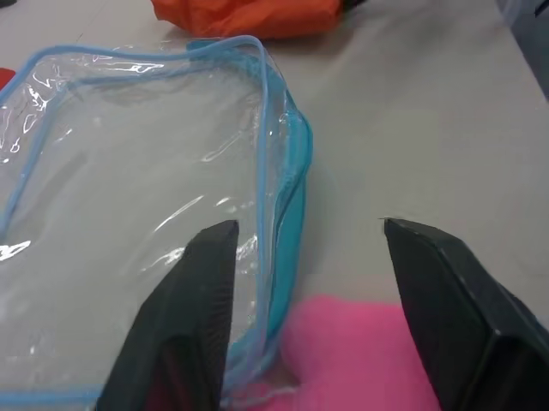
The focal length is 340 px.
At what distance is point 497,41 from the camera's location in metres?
0.257

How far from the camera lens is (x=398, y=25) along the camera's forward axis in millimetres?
283

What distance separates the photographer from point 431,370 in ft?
0.244

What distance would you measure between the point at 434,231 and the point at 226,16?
10.87 inches

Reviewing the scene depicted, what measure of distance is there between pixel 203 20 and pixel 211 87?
0.252 feet

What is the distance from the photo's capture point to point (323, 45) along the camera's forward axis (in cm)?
28.0

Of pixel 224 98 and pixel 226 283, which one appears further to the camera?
pixel 224 98

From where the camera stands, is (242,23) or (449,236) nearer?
(449,236)

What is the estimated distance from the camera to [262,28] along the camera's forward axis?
0.892 feet

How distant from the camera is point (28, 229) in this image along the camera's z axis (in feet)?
0.715

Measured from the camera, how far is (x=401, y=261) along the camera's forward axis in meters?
0.091

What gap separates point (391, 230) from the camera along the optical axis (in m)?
0.099

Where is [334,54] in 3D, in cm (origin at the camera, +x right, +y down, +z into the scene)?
(4.9, -12.4, 27.2)

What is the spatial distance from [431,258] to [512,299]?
1.6cm

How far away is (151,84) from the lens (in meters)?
0.273

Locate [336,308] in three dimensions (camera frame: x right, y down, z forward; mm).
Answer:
(27, 44, 145)

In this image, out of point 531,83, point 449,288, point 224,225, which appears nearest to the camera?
point 449,288

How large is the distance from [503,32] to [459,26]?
33 mm

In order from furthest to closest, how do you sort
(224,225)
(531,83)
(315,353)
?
1. (531,83)
2. (315,353)
3. (224,225)

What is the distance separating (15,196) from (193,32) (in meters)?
0.200

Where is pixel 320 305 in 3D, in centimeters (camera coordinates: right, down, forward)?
(2.0, 4.3, 14.7)

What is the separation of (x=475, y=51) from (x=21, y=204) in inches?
13.72

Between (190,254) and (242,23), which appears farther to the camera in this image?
(242,23)
